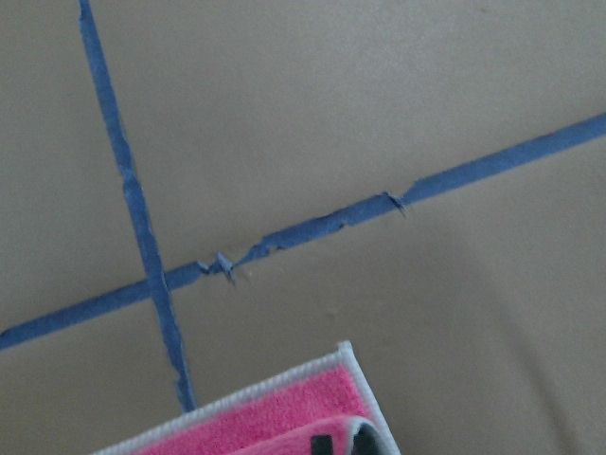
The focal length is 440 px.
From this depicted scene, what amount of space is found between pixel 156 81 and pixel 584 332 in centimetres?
25.0

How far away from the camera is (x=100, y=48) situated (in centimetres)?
25.4

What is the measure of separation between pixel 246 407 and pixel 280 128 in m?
0.140

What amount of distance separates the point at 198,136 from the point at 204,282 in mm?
78

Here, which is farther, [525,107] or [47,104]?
[47,104]

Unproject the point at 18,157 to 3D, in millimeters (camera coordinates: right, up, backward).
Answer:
(-165, 39, -252)

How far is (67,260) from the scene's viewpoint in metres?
0.237

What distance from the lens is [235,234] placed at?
226mm

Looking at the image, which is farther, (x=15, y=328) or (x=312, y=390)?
(x=15, y=328)

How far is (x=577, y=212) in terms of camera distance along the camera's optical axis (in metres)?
0.202

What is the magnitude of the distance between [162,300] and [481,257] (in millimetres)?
160

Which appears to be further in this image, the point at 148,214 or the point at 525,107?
the point at 148,214

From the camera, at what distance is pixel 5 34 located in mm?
266

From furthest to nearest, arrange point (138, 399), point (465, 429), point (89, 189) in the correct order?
point (89, 189) > point (138, 399) > point (465, 429)

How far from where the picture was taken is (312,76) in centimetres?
23.2

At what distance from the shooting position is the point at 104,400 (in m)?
0.223

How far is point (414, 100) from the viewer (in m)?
0.221

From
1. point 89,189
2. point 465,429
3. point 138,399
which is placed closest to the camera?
point 465,429

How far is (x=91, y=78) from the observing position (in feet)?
0.826

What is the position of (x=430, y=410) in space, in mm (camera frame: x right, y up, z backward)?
(58, -84, -200)

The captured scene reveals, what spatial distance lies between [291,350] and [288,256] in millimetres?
46

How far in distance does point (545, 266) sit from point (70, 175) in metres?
0.250

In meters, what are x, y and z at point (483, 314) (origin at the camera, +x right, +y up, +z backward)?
(0.083, -0.041, -0.202)
